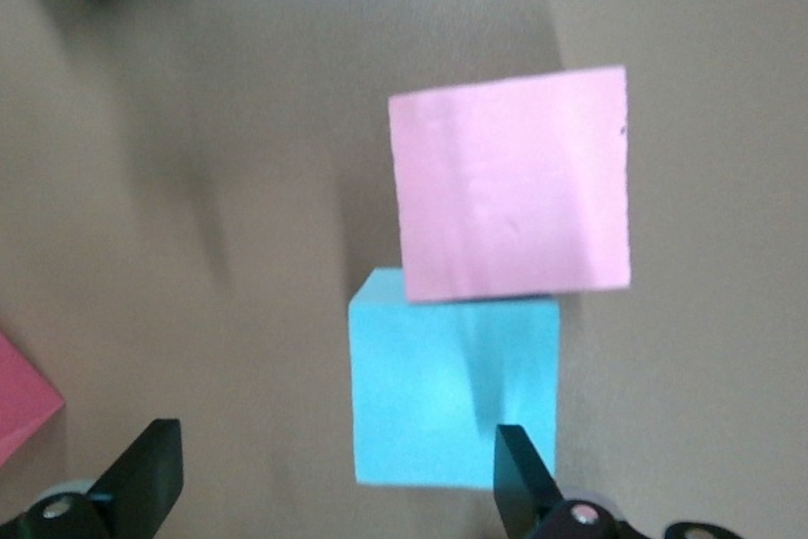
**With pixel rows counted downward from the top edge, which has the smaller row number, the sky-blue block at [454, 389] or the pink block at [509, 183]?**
The pink block

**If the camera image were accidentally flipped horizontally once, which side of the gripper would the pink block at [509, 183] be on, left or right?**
Left

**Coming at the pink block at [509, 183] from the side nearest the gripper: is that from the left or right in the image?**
Left

